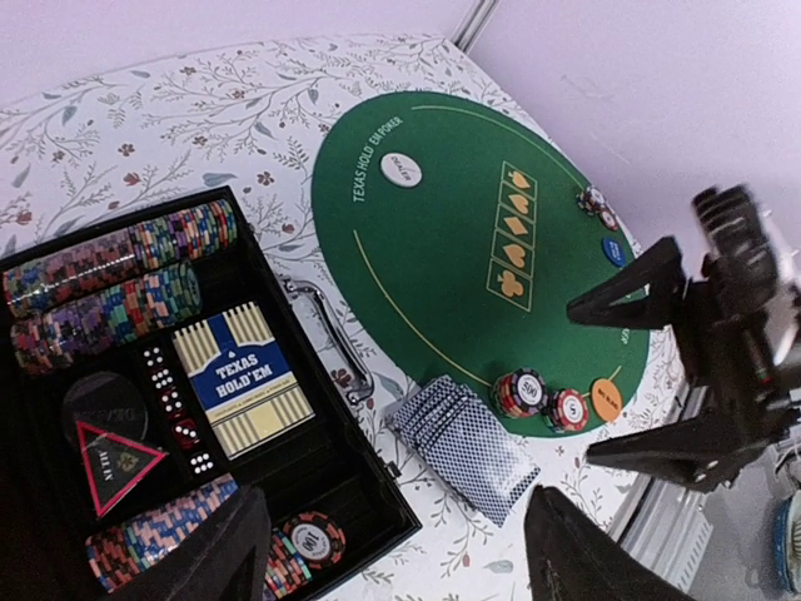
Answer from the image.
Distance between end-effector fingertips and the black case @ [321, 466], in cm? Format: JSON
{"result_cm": 20.0}
